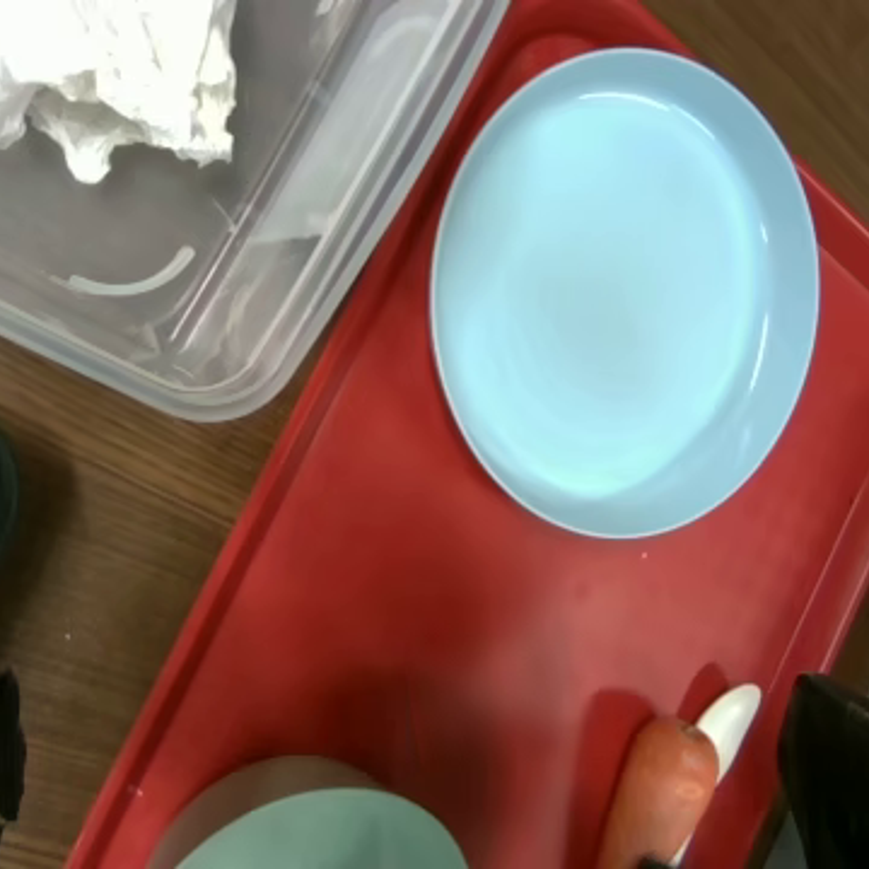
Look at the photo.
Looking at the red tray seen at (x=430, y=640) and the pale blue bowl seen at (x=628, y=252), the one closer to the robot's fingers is the red tray.
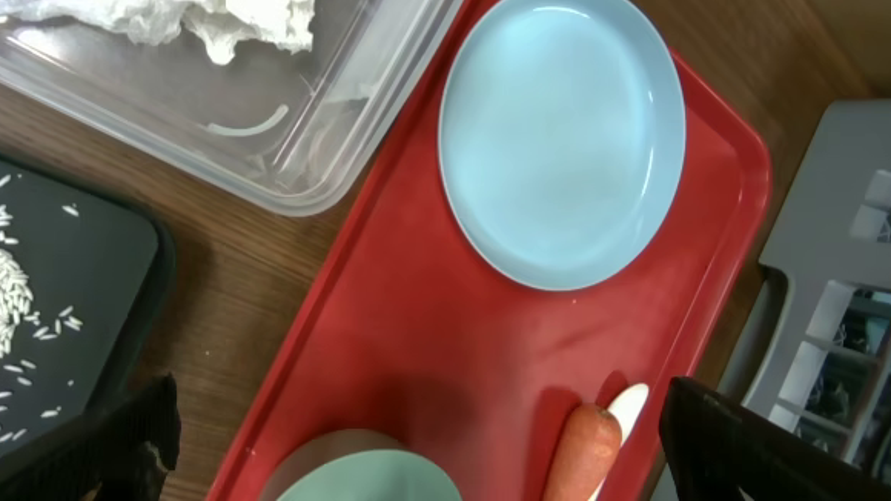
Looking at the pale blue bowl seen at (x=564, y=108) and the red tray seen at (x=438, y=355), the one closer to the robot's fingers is the red tray.
